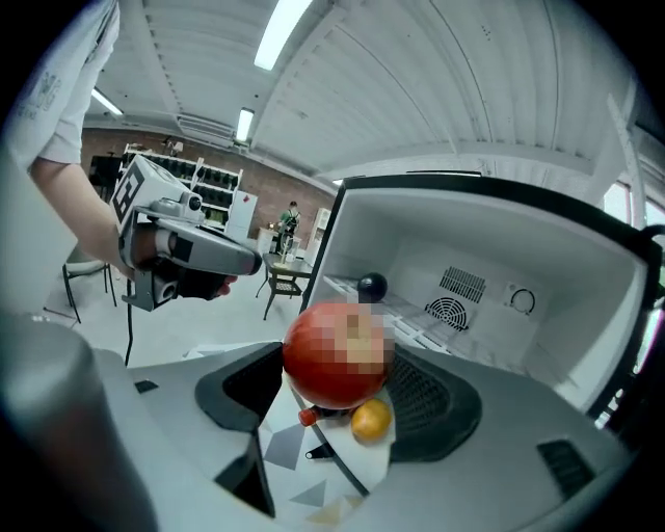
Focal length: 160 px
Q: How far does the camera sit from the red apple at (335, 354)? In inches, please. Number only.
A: 2.9
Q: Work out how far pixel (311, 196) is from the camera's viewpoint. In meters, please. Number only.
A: 4.531
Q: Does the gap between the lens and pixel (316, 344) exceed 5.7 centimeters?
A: yep
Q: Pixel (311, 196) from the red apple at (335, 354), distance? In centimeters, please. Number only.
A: 496.9
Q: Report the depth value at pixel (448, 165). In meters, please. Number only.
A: 1.922
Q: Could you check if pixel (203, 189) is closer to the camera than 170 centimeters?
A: nope
